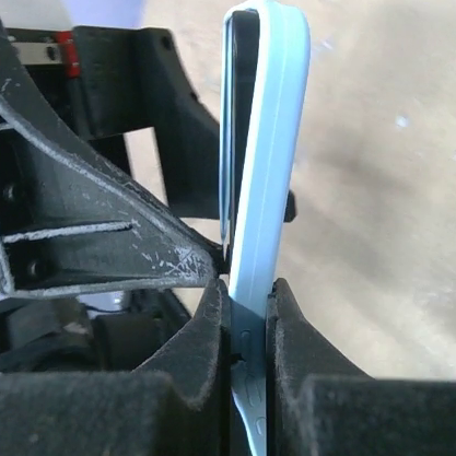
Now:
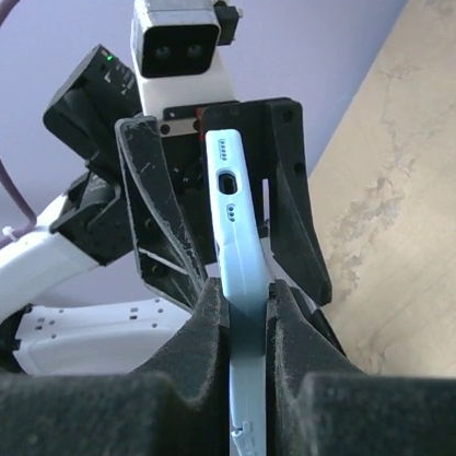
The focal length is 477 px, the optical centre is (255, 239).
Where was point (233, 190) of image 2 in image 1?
moved
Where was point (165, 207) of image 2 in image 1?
moved
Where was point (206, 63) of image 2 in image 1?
moved
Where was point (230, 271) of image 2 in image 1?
moved
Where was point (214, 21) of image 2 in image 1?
moved
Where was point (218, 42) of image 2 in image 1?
moved
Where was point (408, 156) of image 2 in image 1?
[217, 72]
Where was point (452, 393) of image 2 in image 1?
on the gripper
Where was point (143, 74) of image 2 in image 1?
moved
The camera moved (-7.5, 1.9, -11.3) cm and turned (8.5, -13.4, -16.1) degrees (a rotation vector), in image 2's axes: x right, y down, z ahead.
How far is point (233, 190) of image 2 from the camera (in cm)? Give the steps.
Match in image 1: it moved, so can't triangulate
Estimated depth ≈ 13.7 cm
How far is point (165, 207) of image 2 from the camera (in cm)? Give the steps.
Match in image 1: it moved, so can't triangulate
Estimated depth ≈ 25.1 cm
